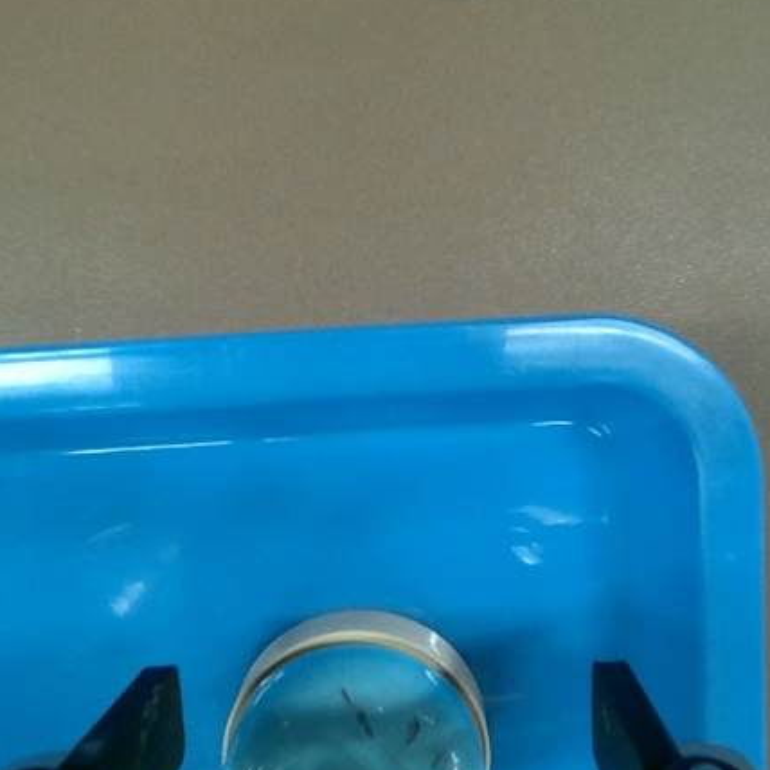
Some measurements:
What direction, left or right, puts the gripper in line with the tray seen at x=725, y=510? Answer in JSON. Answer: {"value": "right"}
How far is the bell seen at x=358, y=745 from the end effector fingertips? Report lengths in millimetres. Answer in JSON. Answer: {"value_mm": 23}
